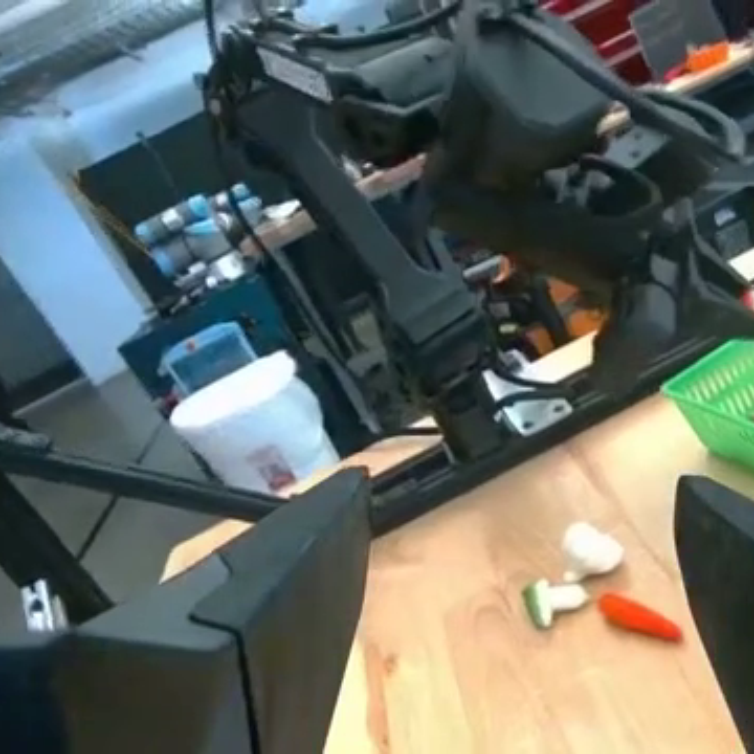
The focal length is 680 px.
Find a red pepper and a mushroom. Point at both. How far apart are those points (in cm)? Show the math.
Red pepper: pixel (623, 610), depth ≈ 38.2 cm
Mushroom: pixel (549, 597), depth ≈ 41.0 cm
Offset across the image ≈ 3.8 cm
Depth offset = 41.0 - 38.2 = 2.8 cm
Total distance = √(offset across the image² + depth offset²) = √(3.8² + 2.8²) = 4.7 cm
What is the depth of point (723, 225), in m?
2.111
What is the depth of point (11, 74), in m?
3.760
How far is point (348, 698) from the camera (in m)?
0.431
